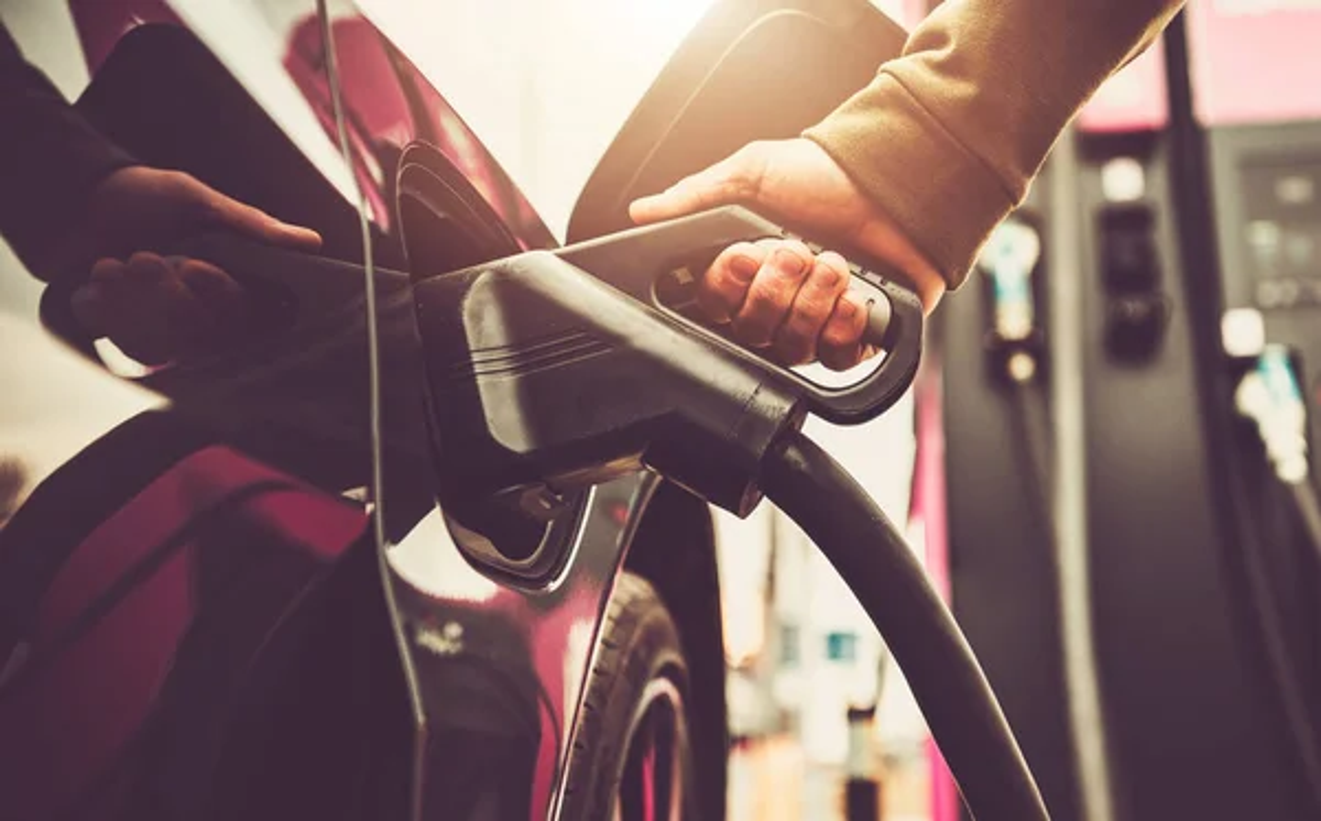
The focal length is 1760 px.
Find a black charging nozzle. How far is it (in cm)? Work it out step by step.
Pixel: (624, 368)
Endpoints: (430, 373), (919, 355)
Size in the image = √((919 - 430)² + (373 - 355)²) = 489 px
Physical size ≈ 23.5 cm
Depth = focal length · physical size / size in the image = 1760 · 23.5 / 489 = 84.6 cm
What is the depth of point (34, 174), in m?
0.626
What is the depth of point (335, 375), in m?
0.716
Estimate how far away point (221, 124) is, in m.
0.680
